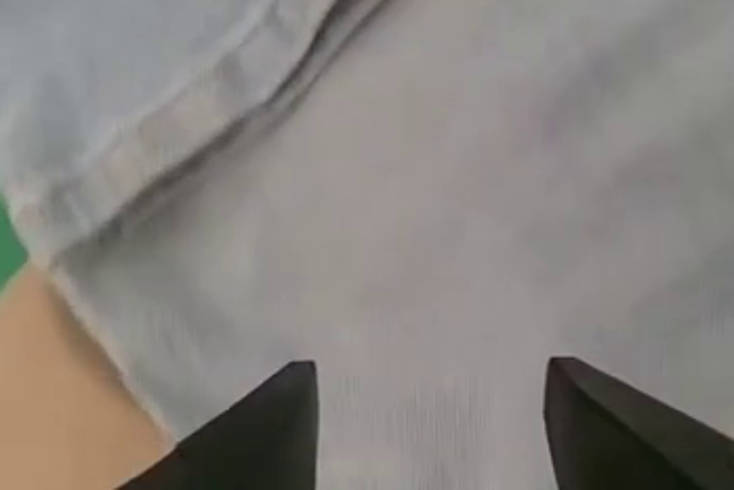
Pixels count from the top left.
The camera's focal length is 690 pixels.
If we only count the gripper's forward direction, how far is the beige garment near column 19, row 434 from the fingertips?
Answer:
7cm
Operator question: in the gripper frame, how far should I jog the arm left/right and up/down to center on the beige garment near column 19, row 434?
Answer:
left: 11cm; down: 5cm
